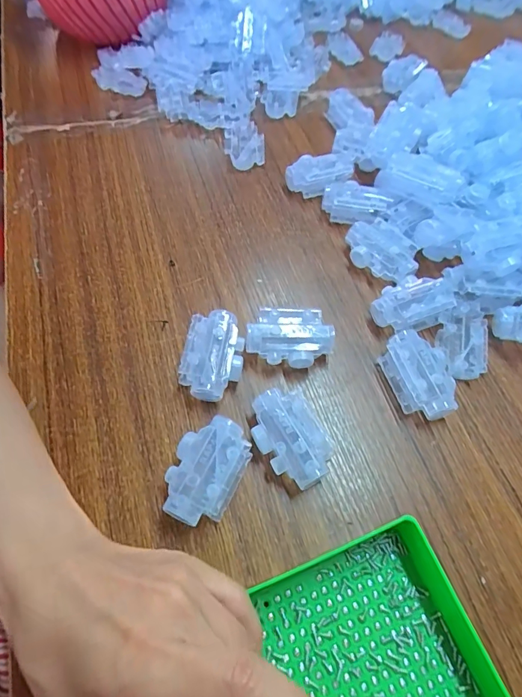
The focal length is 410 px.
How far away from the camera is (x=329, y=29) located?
1.954 feet

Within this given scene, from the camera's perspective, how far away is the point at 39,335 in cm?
33.4

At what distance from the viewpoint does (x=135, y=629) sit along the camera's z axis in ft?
0.533

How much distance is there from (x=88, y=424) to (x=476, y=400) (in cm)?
30.1

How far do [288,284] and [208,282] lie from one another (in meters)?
0.073

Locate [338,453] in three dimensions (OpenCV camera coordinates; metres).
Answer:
(0.057, 0.077, 0.300)

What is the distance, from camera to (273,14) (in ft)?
1.675

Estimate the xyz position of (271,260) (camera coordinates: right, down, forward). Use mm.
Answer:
(10, -83, 387)

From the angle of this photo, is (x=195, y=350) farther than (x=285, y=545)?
Yes

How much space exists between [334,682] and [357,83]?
62.6 cm

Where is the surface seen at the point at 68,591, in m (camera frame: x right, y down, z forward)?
(-0.085, 0.107, 0.179)

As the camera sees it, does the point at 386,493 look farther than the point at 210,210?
No

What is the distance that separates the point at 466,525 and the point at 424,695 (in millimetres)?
103

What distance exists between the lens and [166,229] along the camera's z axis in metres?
0.397

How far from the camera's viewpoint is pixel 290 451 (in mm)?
276

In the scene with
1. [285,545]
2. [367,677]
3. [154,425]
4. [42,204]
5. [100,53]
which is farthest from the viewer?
[100,53]

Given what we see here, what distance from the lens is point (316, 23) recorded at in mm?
585

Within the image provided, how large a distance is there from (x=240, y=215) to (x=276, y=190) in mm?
56

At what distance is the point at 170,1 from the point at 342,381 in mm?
534

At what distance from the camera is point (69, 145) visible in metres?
0.438

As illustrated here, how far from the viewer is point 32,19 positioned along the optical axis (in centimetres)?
59.5

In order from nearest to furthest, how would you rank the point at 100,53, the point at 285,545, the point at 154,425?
the point at 285,545
the point at 154,425
the point at 100,53

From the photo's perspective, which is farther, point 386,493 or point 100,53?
point 100,53
